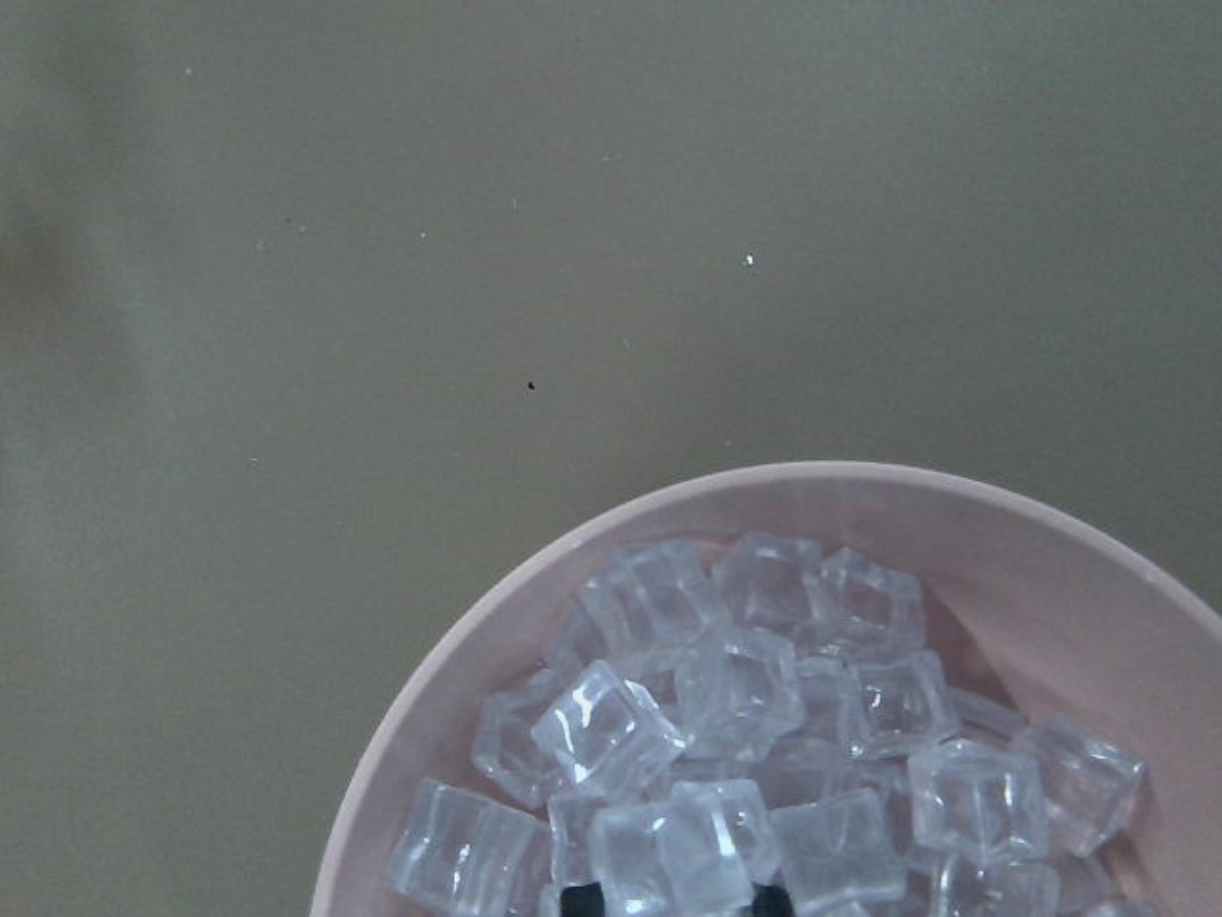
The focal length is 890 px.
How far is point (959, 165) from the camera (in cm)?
28.8
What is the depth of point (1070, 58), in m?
0.292
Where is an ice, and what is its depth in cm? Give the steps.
Pixel: (978, 797)
Edge pixels: (913, 808), (1042, 797)
Span in the image = √((1042 - 913)² + (808 - 797)²) = 129 px
True span ≈ 2.9 cm
Distance from the camera = focal length · true span / span in the image = 890 · 2.9 / 129 = 20.0 cm
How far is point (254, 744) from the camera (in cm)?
26.9
